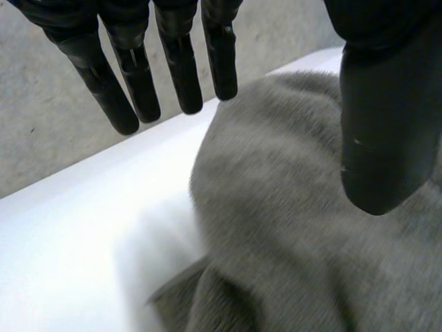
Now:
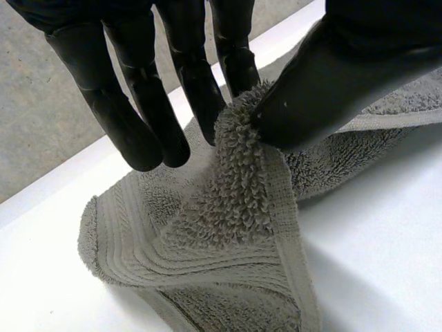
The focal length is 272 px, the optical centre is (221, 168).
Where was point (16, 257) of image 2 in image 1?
out of view
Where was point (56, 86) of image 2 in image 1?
[1, 122]
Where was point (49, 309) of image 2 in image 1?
out of view
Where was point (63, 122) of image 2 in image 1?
[3, 159]
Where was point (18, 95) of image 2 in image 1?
out of view
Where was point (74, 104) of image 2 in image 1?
[20, 141]
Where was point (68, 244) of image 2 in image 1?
out of view
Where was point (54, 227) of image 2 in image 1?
out of view
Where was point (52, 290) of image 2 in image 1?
out of view
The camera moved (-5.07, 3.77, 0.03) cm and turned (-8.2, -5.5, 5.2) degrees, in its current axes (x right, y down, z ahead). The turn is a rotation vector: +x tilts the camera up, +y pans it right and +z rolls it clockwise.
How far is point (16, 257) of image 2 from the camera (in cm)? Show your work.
In image 1: out of view, so can't triangulate
Depth by eye ≈ 34.9 cm
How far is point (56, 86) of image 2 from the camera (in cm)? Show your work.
In image 1: (1, 122)
Lens distortion: small
Corrected for the turn = (1, 122) rotated by (8.2, 5.5, -5.2) degrees = (31, 104)
Shift in x = 31 - 56 = -25 px
Pixels from centre = 31 - 221 = -190 px
Depth = (focal length · move right - pixels from centre · move ahead) / shift = (272 · (-5.07) - (-190) · 0.03) / (-25) = (-1379.04 - (-5.7)) / (-25) = -1373.34 / (-25) = 54.9 cm
